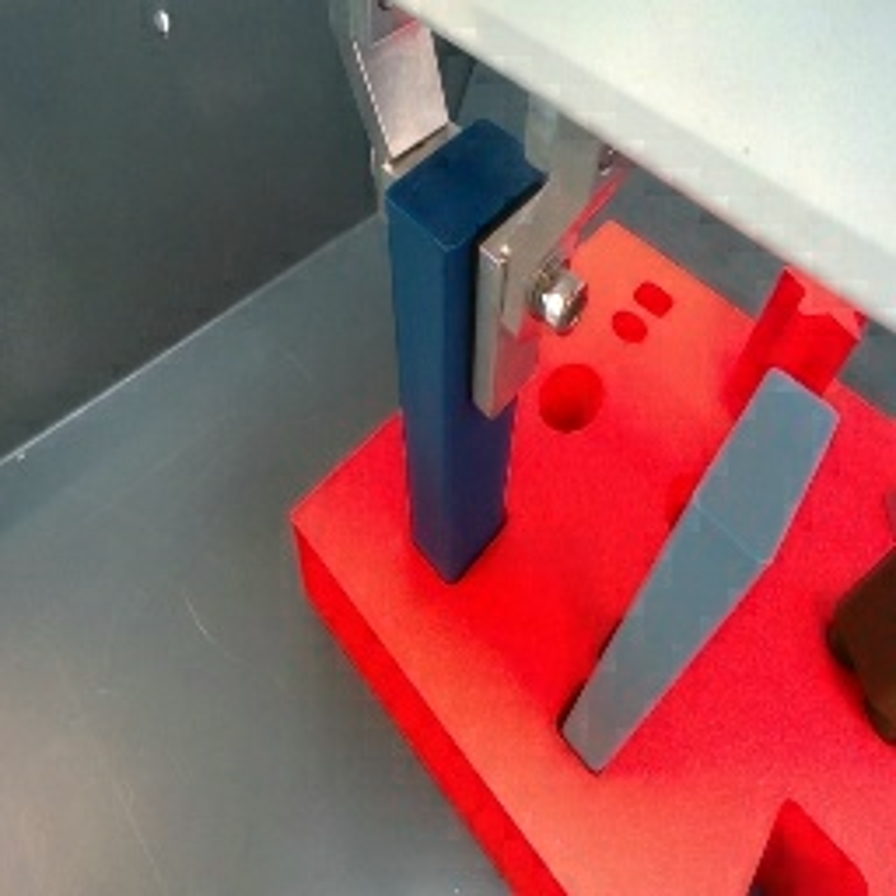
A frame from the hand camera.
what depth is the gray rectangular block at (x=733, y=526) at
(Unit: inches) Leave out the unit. 3.8
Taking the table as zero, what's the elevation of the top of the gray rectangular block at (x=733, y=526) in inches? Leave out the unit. 5.9
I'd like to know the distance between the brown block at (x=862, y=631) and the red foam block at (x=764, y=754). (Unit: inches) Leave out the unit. 1.8
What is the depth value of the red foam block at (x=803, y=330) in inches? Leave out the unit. 8.4
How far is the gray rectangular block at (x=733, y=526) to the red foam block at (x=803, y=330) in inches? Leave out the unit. 6.1
